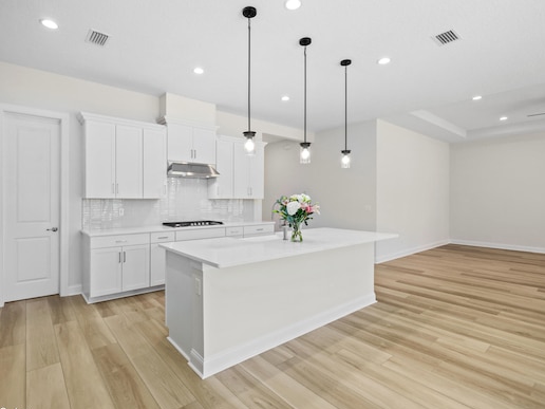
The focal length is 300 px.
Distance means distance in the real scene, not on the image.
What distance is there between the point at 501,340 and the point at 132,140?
15.8ft

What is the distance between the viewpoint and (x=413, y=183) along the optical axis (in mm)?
7364

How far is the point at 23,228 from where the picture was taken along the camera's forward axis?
3520mm

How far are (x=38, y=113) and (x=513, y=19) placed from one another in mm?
5181

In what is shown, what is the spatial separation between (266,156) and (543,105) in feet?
19.9

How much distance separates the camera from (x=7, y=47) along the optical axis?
3.01 m

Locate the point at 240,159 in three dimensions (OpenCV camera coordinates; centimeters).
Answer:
(-60, -82, 538)

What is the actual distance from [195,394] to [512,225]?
910 cm

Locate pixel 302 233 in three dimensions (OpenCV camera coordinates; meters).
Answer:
(0.35, 0.35, 3.62)

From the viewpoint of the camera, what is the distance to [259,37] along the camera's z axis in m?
2.98

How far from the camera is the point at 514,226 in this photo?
8.06 metres

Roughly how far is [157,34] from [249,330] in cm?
292

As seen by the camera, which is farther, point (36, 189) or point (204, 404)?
point (36, 189)

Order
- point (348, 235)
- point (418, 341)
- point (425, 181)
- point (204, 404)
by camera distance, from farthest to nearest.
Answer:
point (425, 181) → point (348, 235) → point (418, 341) → point (204, 404)

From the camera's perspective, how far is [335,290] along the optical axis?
3.37m

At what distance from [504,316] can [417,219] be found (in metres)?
4.16

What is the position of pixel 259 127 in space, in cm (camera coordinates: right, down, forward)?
(-29, -160, 619)

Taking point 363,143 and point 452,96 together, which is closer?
point 452,96

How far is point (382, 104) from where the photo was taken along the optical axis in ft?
17.0

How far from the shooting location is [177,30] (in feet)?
9.17

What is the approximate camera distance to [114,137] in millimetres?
3910

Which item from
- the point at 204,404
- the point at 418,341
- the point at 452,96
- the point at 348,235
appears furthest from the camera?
the point at 452,96
